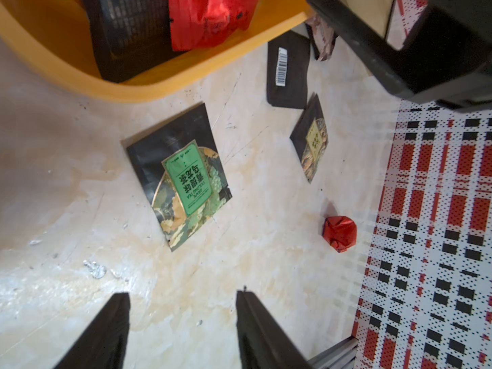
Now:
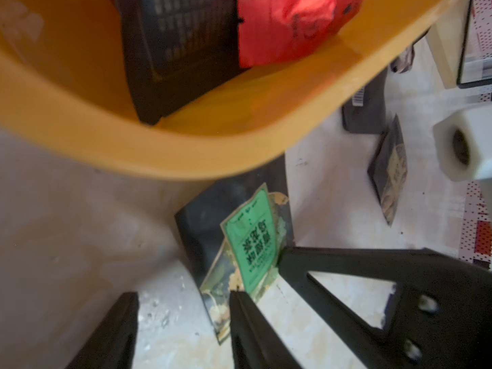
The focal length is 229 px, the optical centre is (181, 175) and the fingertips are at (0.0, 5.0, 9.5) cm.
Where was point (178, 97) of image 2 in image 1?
[128, 70]
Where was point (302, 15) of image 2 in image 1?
[209, 19]
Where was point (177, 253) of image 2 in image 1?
[133, 179]
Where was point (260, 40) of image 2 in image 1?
[184, 33]
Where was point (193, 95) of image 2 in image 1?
[142, 68]
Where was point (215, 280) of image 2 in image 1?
[162, 201]
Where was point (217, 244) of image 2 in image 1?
[159, 174]
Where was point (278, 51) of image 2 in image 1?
[195, 41]
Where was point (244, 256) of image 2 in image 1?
[181, 186]
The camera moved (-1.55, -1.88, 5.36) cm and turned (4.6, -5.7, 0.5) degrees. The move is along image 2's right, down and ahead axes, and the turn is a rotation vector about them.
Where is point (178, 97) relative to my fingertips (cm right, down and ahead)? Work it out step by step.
Same point in image 1: (128, 70)
Lens distortion: small
Without the rotation = (128, 70) rotated by (-4.6, 5.7, -0.5) degrees = (152, 93)
Shift in x = 152 - 178 = -26 px
Pixels from centre = 152 - 181 = -29 px
Depth = (focal length * move right - pixels from centre * move ahead) / shift = (229 * (-1.55) - (-29) * 5.36) / (-26) = (-354.95 - (-155.44)) / (-26) = -199.51 / (-26) = 7.7 cm
Right of the camera ~ -0.1 cm
Down from the camera ~ -2.4 cm
Offset = (right, down, depth) - fingertips = (-0.1, -2.4, 7.7) - (0.0, 5.0, 9.5) = (-0.1, -7.4, -1.8) cm
Is that point where the fingertips would close? no
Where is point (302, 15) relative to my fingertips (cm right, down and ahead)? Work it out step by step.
Same point in image 1: (209, 19)
Lens distortion: small
Without the rotation = (209, 19) rotated by (-4.6, 5.7, -0.5) degrees = (229, 42)
Shift in x = 229 - 302 = -73 px
Pixels from centre = 229 - 181 = 48 px
Depth = (focal length * move right - pixels from centre * move ahead) / shift = (229 * (-1.55) - 48 * 5.36) / (-73) = (-354.95 - 257.28) / (-73) = -612.23 / (-73) = 8.4 cm
Right of the camera ~ 4.4 cm
Down from the camera ~ -5.5 cm
Offset = (right, down, depth) - fingertips = (4.4, -5.5, 8.4) - (0.0, 5.0, 9.5) = (4.4, -10.5, -1.1) cm
Is that point where the fingertips would close? no
